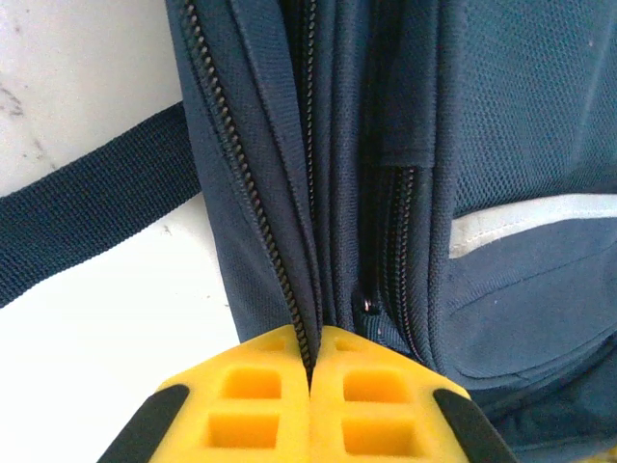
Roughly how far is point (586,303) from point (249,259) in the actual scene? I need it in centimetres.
16.2
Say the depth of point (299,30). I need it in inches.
3.2
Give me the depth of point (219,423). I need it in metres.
0.060
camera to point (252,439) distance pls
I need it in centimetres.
6.2
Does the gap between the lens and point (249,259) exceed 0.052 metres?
yes
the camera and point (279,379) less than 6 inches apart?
yes
